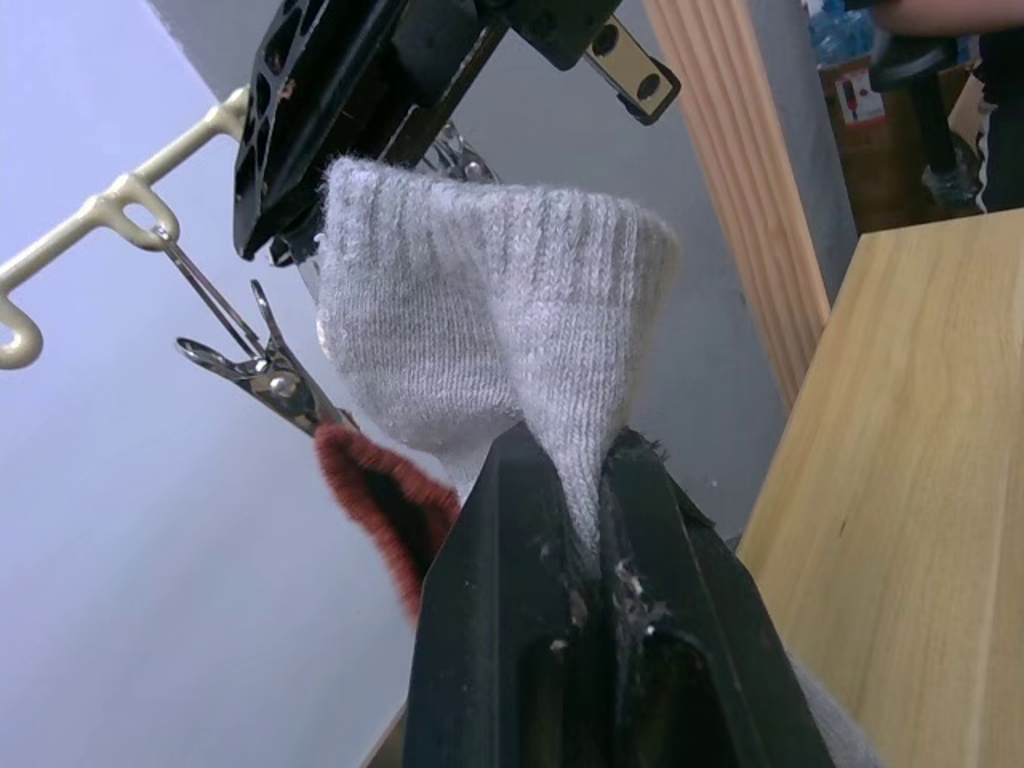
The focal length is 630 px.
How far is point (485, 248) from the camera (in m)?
0.080
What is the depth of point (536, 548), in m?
0.064
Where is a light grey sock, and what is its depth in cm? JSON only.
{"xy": [556, 276], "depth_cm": 7.5}
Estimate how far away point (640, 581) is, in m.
0.060
